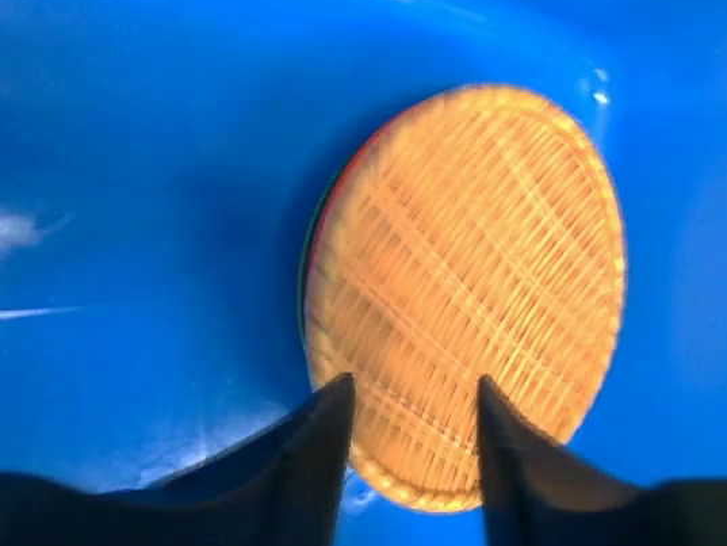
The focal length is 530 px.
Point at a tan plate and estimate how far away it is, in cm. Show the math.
Position in the image: (467, 290)
Opposite edges: (465, 88), (465, 510)
Apparent span = 510 − 88 = 422 px
Real span ≈ 16.7 cm
Distance from the camera = focal length × real span / apparent span = 530 × 16.7 / 422 = 21.0 cm
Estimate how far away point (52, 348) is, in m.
0.161
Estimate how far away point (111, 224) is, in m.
0.164
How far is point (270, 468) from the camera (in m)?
0.081
